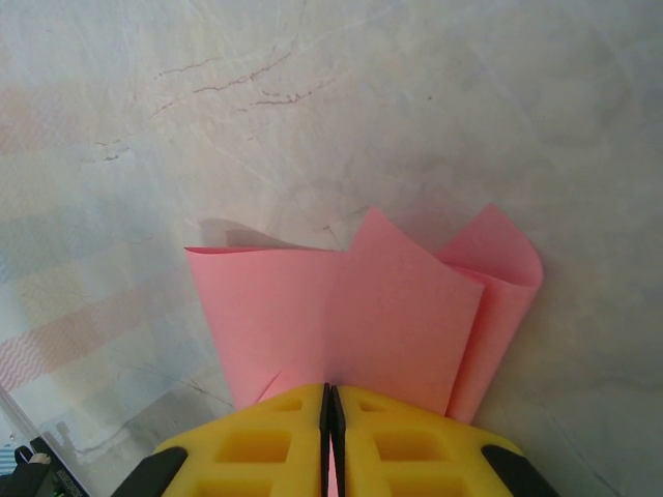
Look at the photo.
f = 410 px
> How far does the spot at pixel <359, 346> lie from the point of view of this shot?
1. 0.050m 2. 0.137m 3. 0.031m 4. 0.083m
4
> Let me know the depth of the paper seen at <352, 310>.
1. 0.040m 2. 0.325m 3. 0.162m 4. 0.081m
4
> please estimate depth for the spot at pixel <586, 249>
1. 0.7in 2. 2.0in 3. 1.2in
2
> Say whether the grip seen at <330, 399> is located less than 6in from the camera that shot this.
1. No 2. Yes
2
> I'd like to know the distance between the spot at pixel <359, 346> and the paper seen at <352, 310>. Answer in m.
0.008m
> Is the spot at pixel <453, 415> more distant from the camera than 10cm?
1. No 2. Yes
1
